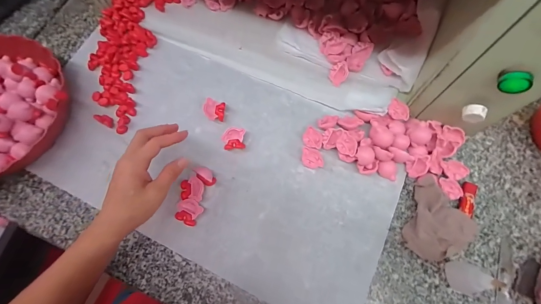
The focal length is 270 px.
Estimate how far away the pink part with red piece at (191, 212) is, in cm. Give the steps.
Edge pixels: (194, 199), (182, 221)
Physical size: about 3.6 cm
Size in pixels = sqrt((194 - 182)^2 + (221 - 199)^2) = 25 px
Depth = focal length * physical size / size in pixels = 270 * 3.6 / 25 = 38.9 cm
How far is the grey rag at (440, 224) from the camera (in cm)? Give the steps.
Edge pixels: (416, 182), (473, 239)
Physical size: about 10.8 cm
Size in pixels = sqrt((473 - 416)^2 + (239 - 182)^2) = 81 px
Depth = focal length * physical size / size in pixels = 270 * 10.8 / 81 = 36.0 cm
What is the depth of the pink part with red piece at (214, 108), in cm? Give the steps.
Edge pixels: (203, 107), (225, 111)
Physical size: about 3.6 cm
Size in pixels = sqrt((225 - 203)^2 + (111 - 107)^2) = 22 px
Depth = focal length * physical size / size in pixels = 270 * 3.6 / 22 = 44.2 cm
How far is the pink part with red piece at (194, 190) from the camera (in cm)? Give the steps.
Edge pixels: (196, 175), (196, 200)
Physical size: about 3.7 cm
Size in pixels = 200 - 175 = 25 px
Depth = focal length * physical size / size in pixels = 270 * 3.7 / 25 = 40.0 cm
